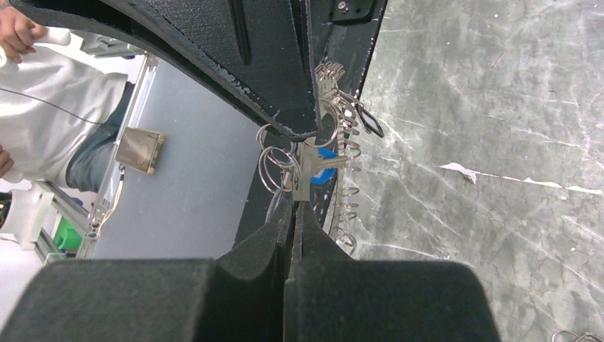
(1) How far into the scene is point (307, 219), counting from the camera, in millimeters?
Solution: ~114 mm
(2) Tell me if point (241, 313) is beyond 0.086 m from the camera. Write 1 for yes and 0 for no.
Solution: 0
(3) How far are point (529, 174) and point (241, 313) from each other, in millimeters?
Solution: ~270 mm
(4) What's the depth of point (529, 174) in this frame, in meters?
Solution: ~0.242 m
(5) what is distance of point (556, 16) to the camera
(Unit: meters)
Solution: ~0.257 m
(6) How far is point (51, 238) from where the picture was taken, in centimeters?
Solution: ~75.7 cm
